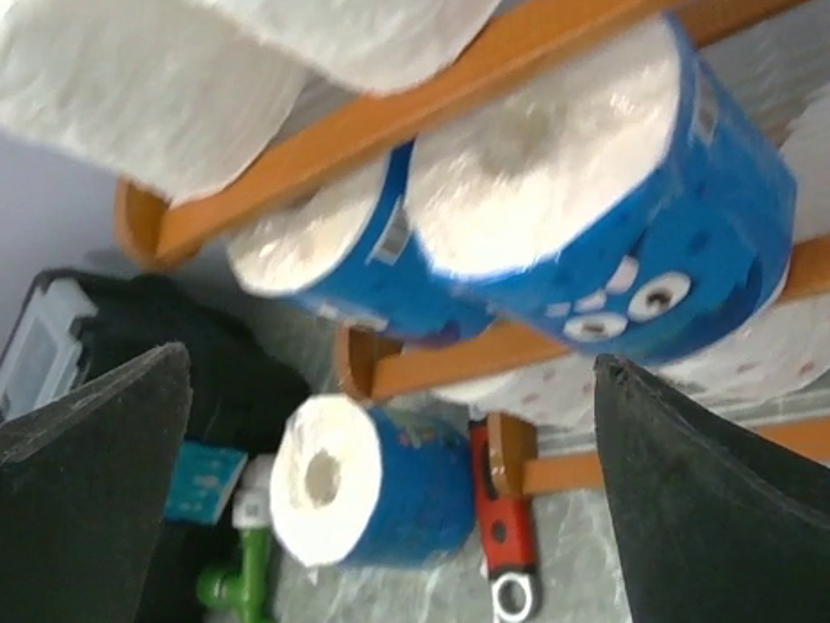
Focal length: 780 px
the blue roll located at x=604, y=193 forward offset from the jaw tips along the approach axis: 8.1 centimeters
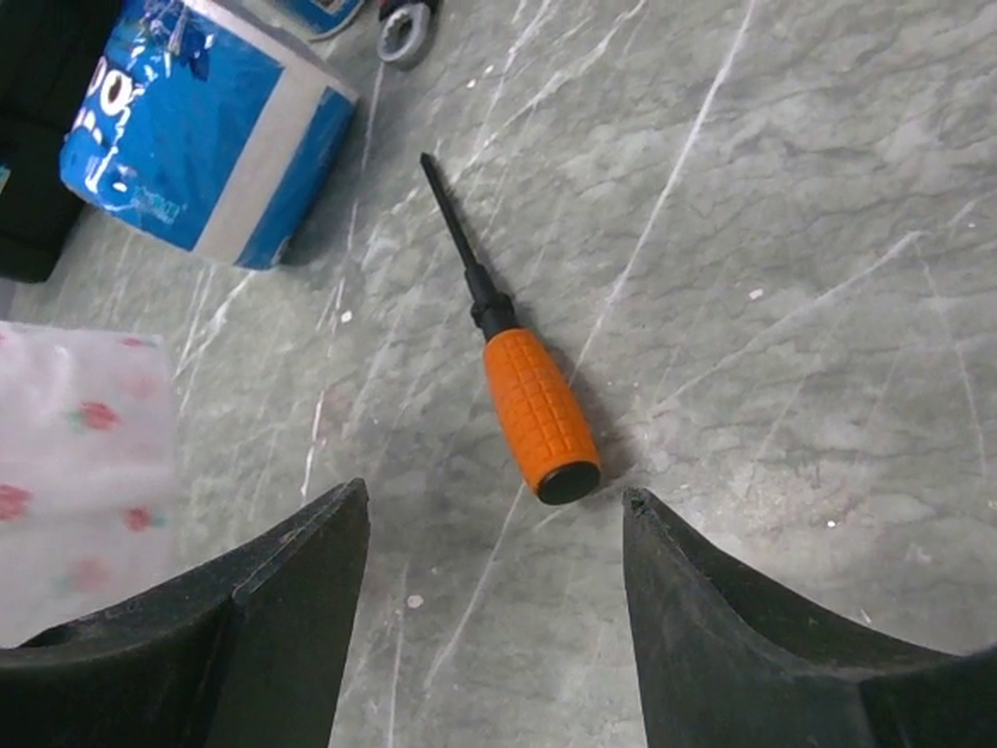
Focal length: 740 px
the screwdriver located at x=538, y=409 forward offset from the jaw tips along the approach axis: 7.3 centimeters
